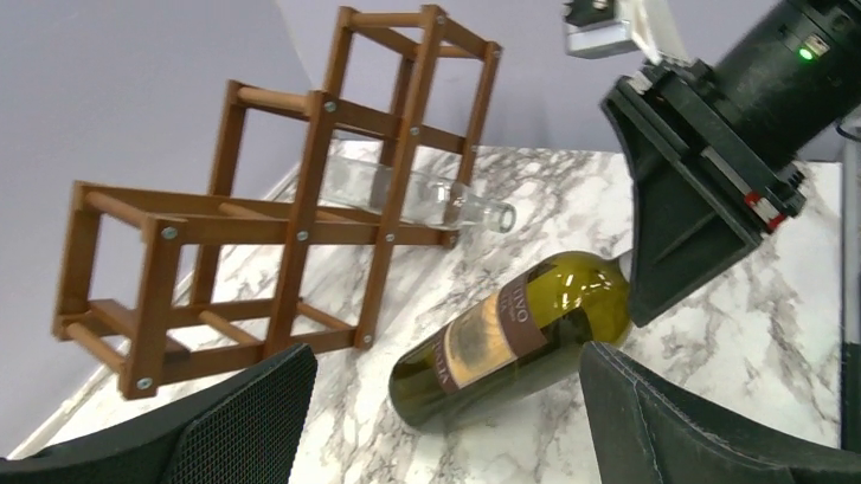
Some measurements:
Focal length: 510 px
Check whether the bottle at (499,354) lies right of the TCP.

Yes.

If the end effector travels 4 cm straight along where it's pointed, does it stop short of the bottle at (499,354)?

Yes.

